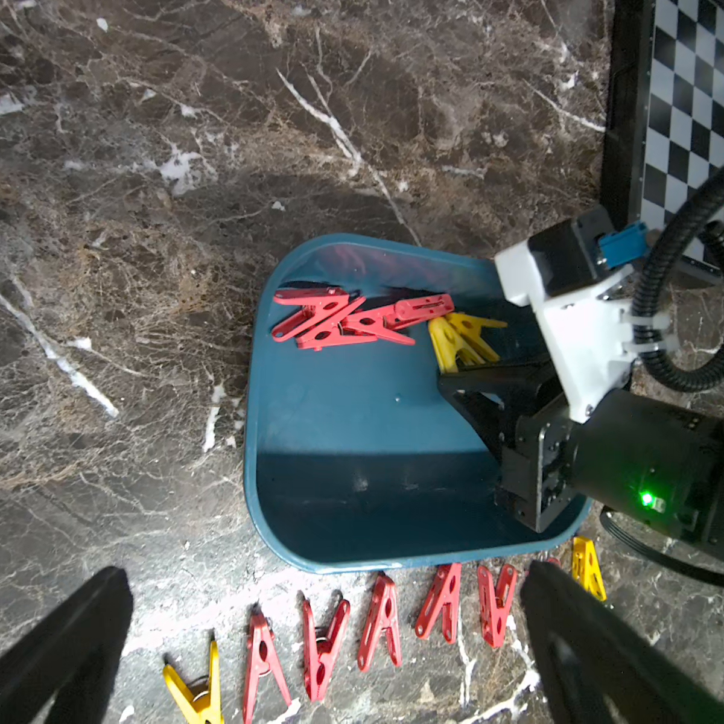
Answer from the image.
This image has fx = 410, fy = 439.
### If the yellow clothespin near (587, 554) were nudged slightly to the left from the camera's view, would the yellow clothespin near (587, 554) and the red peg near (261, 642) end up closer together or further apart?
closer together

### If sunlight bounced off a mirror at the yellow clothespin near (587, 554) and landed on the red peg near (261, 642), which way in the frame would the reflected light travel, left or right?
left

